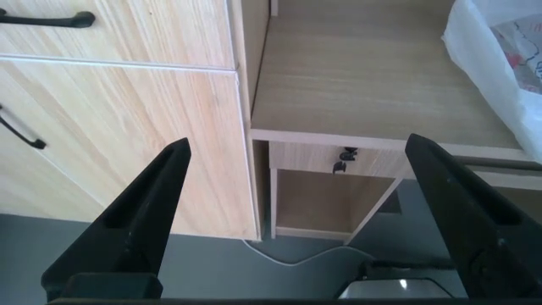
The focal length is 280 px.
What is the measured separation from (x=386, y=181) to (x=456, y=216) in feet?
1.98

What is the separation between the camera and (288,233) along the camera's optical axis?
100.0 cm

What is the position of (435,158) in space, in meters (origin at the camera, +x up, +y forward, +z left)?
(0.000, 0.106, -0.063)

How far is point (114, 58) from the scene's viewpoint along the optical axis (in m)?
0.35

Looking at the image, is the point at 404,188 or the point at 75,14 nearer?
the point at 75,14

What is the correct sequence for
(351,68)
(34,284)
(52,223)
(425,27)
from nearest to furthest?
(351,68)
(425,27)
(34,284)
(52,223)

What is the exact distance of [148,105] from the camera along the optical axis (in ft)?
1.38

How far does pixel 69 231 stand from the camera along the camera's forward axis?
109.2 cm

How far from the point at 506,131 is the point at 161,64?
21.01 inches

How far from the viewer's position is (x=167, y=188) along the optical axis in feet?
0.33

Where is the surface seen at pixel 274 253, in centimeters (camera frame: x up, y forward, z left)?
(-34.7, 102.0, -1.8)

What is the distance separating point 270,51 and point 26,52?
373 mm

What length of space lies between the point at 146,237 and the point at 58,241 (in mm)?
1287

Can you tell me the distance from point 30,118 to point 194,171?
29.3cm

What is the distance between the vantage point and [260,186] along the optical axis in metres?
0.69

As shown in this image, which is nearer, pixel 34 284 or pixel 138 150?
pixel 138 150

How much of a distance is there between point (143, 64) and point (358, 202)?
0.73 m

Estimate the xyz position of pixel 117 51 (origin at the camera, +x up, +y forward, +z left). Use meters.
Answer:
(0.132, 0.340, 0.187)

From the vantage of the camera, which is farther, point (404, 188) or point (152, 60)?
point (404, 188)

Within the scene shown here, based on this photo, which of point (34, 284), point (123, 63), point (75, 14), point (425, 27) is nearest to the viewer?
point (75, 14)

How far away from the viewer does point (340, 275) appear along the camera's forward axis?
3.230ft

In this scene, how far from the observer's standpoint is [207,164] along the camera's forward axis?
1.827ft

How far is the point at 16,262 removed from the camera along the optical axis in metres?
1.02
